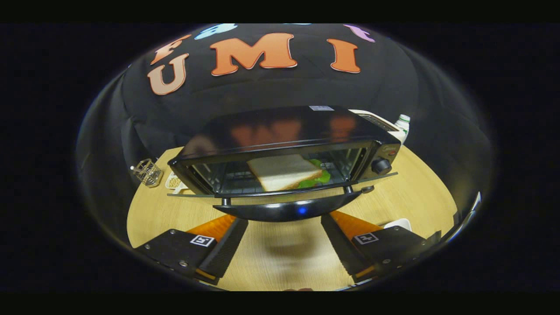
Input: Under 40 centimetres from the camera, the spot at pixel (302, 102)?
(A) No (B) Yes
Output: A
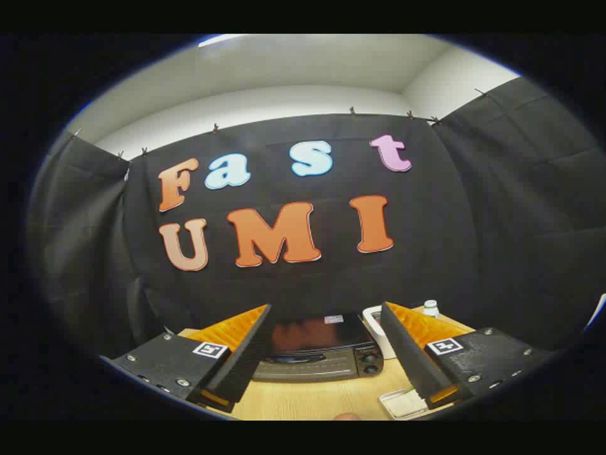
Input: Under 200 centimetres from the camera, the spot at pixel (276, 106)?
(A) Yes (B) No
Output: A
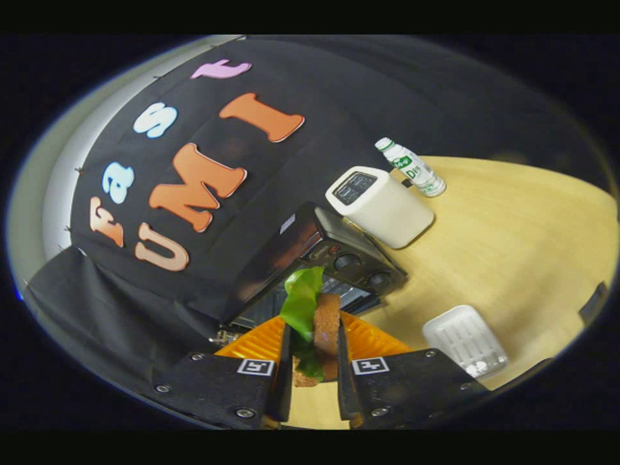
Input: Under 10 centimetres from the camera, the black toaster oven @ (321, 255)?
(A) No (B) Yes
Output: A
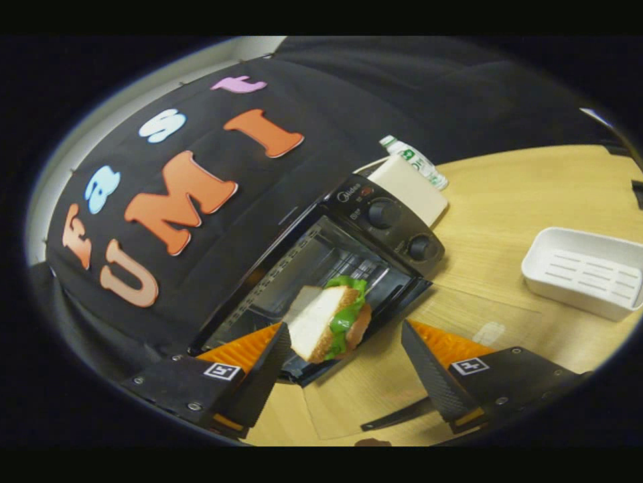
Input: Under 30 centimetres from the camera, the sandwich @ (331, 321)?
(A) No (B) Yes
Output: B
